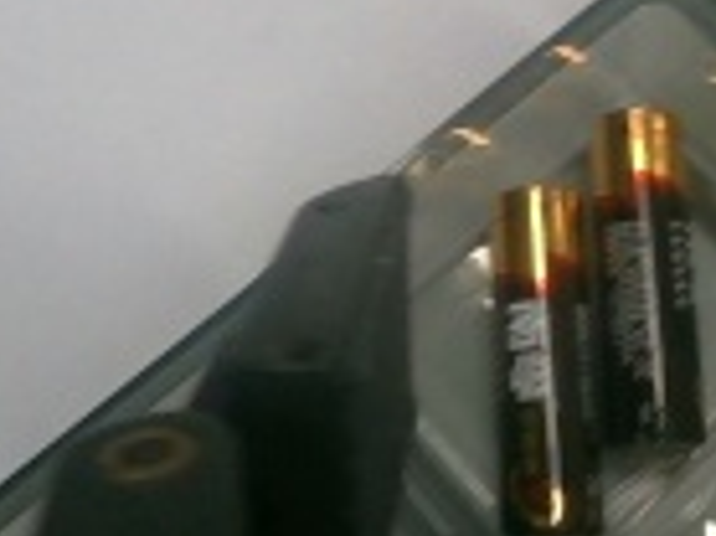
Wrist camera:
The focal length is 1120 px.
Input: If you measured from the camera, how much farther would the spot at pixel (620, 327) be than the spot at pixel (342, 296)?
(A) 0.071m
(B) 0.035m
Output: (A)
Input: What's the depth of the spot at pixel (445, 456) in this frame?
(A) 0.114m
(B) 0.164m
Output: (B)
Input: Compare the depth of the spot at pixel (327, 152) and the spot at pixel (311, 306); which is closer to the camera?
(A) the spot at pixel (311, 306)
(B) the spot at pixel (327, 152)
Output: (A)
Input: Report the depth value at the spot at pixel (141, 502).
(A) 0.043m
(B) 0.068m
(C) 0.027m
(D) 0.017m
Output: (B)
